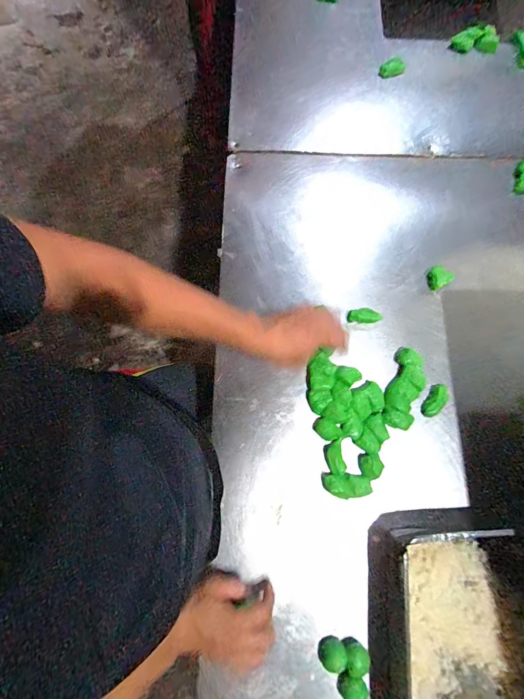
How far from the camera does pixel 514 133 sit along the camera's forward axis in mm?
682

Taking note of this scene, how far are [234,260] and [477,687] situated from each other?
28.59 inches

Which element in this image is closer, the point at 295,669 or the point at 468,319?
the point at 295,669

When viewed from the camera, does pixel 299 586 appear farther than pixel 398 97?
No

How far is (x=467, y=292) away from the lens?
1.923ft

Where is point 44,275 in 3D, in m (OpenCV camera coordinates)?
(-0.193, -0.066, 0.289)

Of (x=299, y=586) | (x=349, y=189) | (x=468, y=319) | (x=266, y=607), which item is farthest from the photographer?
(x=349, y=189)

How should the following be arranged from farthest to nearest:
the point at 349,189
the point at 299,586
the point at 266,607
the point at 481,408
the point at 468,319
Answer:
the point at 349,189, the point at 468,319, the point at 481,408, the point at 299,586, the point at 266,607

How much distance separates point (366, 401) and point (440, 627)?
31.6cm

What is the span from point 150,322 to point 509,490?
1.817 feet

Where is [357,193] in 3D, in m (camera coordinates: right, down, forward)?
(0.189, -0.308, 0.644)

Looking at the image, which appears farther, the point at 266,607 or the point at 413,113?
the point at 413,113

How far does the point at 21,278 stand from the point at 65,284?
0.110 ft

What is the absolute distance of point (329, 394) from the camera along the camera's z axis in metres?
0.515

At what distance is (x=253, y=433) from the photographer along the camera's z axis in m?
0.512

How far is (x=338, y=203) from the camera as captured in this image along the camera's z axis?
63.3cm

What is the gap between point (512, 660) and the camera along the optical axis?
17.28 inches

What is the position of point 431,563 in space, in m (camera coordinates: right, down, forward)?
(0.242, 0.305, 0.466)

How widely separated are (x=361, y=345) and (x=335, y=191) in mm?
314

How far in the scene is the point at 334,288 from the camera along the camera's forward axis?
22.77 inches

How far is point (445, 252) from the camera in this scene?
1.985 feet

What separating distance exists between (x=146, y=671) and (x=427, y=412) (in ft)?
1.654

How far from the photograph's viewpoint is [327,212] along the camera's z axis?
2.052 ft
